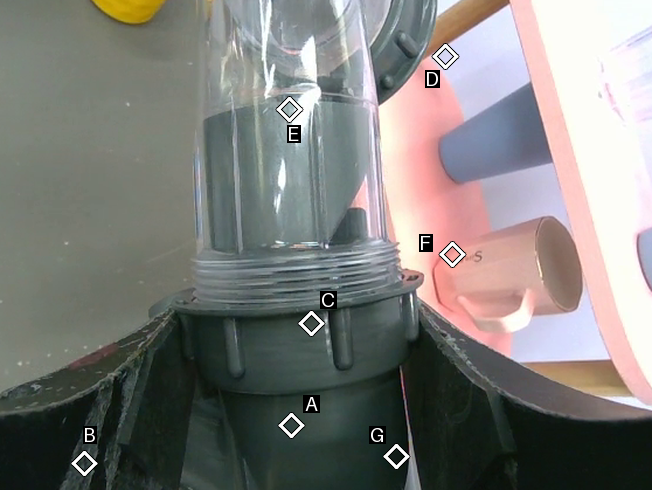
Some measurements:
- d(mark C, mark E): 1.9 inches
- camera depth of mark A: 3.9 inches
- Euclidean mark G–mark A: 1.1 inches
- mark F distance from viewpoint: 17.5 inches
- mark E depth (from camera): 4.0 inches
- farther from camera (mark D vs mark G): mark D
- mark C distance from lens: 3.8 inches
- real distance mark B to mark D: 30.0 inches
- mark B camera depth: 2.6 inches
